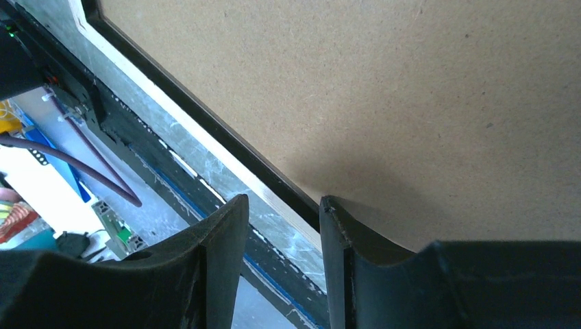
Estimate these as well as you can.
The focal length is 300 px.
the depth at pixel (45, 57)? About 295 millimetres from the camera.
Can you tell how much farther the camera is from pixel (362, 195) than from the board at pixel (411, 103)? Roughly 42 millimetres.
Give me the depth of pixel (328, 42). I'd estimate 103 millimetres.
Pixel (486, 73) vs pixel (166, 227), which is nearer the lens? The nearer one is pixel (486, 73).
